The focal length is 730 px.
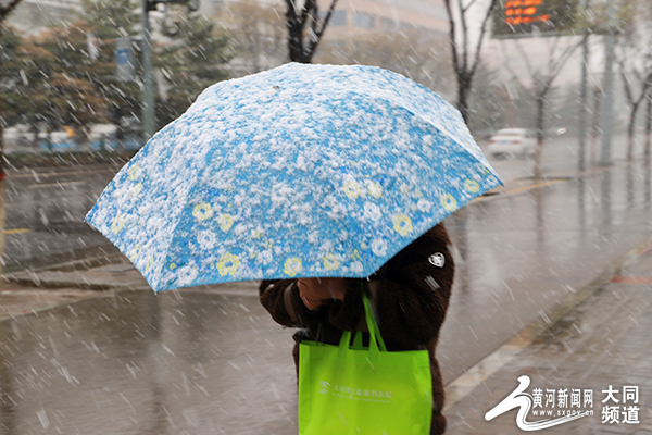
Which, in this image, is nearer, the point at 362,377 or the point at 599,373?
the point at 362,377

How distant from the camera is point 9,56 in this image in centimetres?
3119

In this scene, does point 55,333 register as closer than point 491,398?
No

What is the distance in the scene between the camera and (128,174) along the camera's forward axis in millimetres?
2221

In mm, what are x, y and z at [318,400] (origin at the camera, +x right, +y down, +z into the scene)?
(-21, 546, 2191)

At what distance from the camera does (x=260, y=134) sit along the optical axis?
6.34ft

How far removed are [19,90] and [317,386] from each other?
34.0 metres

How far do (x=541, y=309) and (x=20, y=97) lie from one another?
30.2 metres

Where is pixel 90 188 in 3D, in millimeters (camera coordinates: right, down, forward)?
(-6778, -830, 21156)

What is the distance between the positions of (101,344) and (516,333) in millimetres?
3636

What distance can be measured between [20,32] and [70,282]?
81.4 feet

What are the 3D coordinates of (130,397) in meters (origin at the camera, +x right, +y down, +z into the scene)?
(-1.37, 1.26, 5.16)

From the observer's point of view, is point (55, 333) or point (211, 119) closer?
point (211, 119)

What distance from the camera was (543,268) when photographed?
931 cm

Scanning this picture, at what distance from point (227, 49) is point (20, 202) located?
22.2 metres

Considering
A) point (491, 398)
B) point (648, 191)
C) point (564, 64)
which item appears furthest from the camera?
point (564, 64)

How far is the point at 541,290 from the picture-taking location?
808 cm

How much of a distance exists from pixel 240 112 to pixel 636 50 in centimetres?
3355

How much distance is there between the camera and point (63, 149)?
3450 centimetres

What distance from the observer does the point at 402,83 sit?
230 centimetres

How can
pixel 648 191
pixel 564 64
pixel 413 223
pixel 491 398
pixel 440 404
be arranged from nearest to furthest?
1. pixel 413 223
2. pixel 440 404
3. pixel 491 398
4. pixel 648 191
5. pixel 564 64

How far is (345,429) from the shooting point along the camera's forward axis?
7.06 ft

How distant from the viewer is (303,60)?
9445 millimetres
